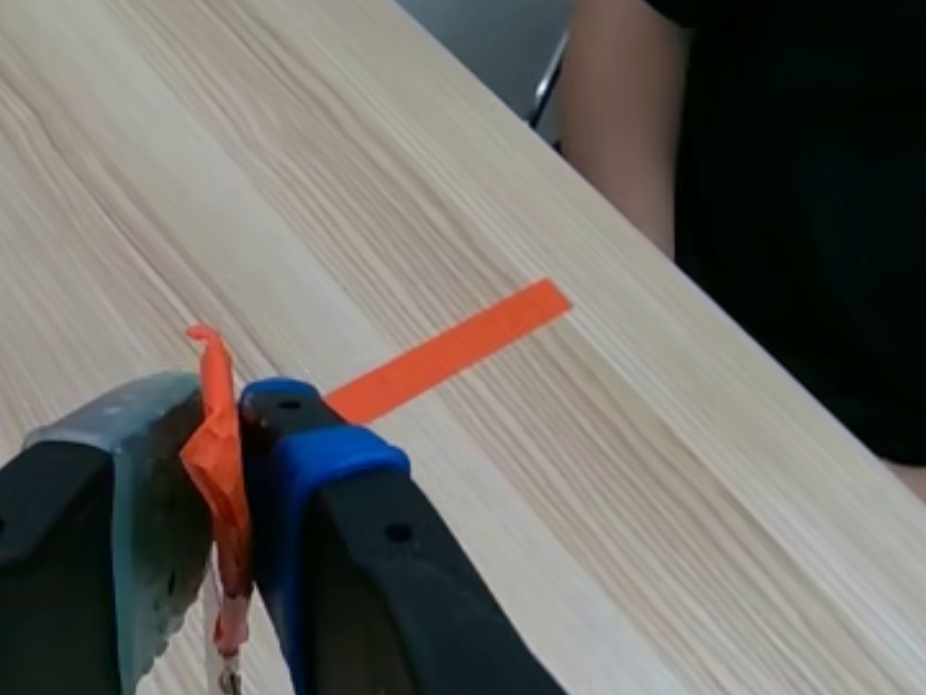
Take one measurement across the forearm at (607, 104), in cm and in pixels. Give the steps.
Actual size: about 7.6 cm
Edge pixels: (563, 101), (681, 109)
Size in the image = sqrt((681 - 563)^2 + (109 - 101)^2) = 118 px
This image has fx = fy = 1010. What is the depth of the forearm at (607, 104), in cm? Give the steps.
Distance from the camera = focal length * actual size / size in the image = 1010 * 7.6 / 118 = 65.1 cm
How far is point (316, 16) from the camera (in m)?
0.55
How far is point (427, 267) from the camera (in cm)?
46.0
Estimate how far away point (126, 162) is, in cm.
46.8
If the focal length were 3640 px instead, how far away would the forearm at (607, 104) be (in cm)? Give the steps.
Distance from the camera = focal length * actual size / size in the image = 3640 * 7.6 / 118 = 234.4 cm
